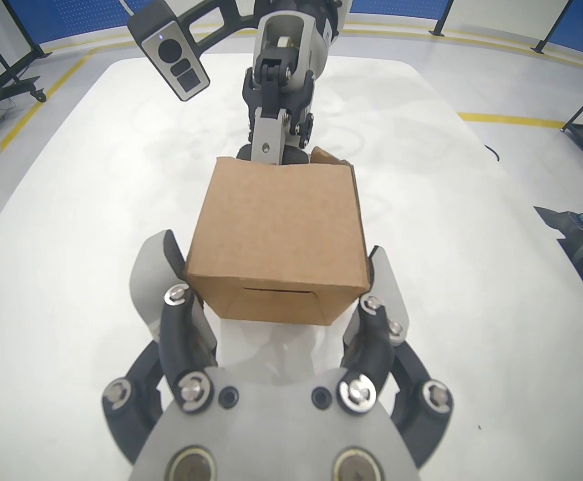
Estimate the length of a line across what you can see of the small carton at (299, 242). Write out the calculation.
Actual size ≈ 7.7 cm
Edge pixels: (193, 236), (365, 247)
Apparent size = sqrt((365 - 193)^2 + (247 - 236)^2) = 172 px
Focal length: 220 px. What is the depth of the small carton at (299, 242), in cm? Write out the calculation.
Depth = focal length * actual size / apparent size = 220 * 7.7 / 172 = 9.8 cm
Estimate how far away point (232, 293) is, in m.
0.10
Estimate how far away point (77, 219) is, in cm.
20.2
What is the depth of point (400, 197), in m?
0.23
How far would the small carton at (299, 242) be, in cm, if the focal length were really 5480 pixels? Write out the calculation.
Depth = focal length * actual size / apparent size = 5480 * 7.7 / 172 = 245.3 cm
